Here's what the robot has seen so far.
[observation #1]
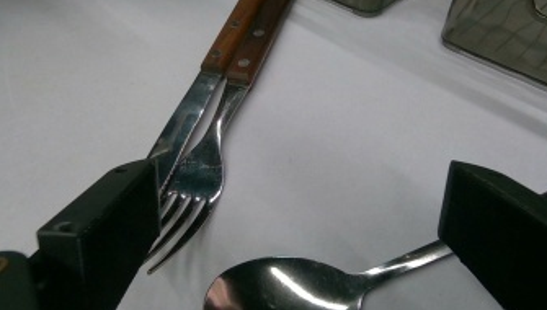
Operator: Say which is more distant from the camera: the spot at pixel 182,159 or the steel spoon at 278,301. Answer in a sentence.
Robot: Of the spot at pixel 182,159 and the steel spoon at 278,301, the one with the larger depth is the spot at pixel 182,159.
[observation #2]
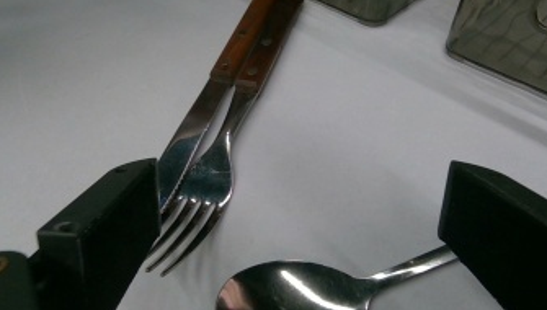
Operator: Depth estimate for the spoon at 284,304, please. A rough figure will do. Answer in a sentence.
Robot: The camera is separated from the spoon at 284,304 by 11cm.
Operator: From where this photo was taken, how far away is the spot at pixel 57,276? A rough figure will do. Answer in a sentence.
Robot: The camera sees the spot at pixel 57,276 at a depth of 6cm.
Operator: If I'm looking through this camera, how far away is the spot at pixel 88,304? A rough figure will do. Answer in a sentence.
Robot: The spot at pixel 88,304 sits 6cm from the camera.
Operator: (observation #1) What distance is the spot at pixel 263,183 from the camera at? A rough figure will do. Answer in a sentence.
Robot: From the lens, the spot at pixel 263,183 is about 15cm away.
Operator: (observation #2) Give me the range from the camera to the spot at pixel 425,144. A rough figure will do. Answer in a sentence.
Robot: Judging by eye, the spot at pixel 425,144 is 16cm from the camera.
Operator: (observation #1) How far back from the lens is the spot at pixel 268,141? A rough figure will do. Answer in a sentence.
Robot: In camera coordinates, the spot at pixel 268,141 has a depth of 16cm.
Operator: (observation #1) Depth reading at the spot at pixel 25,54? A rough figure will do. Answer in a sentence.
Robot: The depth of the spot at pixel 25,54 is 22cm.
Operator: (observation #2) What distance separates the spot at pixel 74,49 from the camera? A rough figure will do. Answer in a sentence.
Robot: The distance from the camera to the spot at pixel 74,49 is 23cm.
